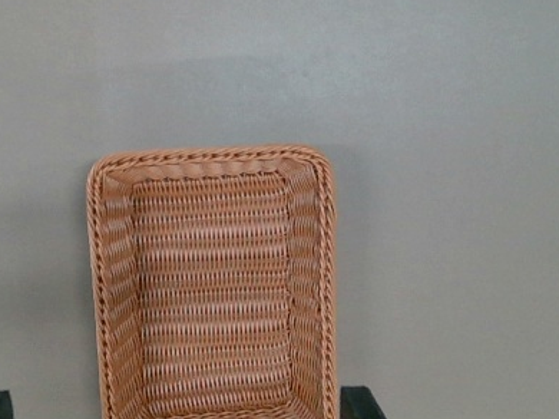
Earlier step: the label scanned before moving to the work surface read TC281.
> What is the distance between the camera and the spot at pixel [316, 45]? Give it in m. Answer in JSON.
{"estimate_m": 0.593}
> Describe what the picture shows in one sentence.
An empty, brown woven rectangular basket sits on a plain grey surface, with dark gripper tips just visible at the bottom edge.
> Are the camera and the basket located at [212, 306] separated by more than 0.48 m? Answer in JSON.
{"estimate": true}
> How far back from the lens is the spot at pixel [215, 227]? Give it in m. Answer in JSON.
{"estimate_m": 0.604}
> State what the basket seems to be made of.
It seems to be made of woven wicker or a wicker-like plastic.
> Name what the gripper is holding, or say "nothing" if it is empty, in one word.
Nothing
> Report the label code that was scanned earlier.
TC281
> What's the 3D distance the basket located at [212, 306] to the spot at pixel [383, 174]? Give it in m. Answer in JSON.
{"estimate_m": 0.238}
